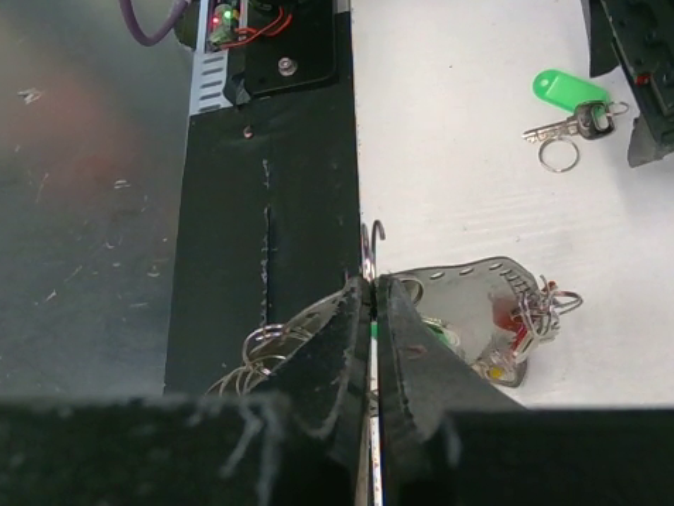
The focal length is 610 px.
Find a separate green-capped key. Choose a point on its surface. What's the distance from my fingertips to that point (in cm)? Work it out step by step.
Where the fingertips would meet: at (376, 290), depth: about 14.9 cm
Separate green-capped key: at (561, 88), depth: about 38.1 cm
Ahead = object depth - fingertip depth = 38.1 - 14.9 = 23.2 cm
Right of the fingertips: about 11.4 cm
Down from the fingertips: about -9.8 cm
Straight-line distance = sqrt(ahead^2 + right^2 + down^2) = sqrt(23.2^2 + 11.4^2 + (-9.8)^2) = 27.6 cm
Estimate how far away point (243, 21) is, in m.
0.47
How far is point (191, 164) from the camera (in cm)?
43.0
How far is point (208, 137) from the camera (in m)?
0.44
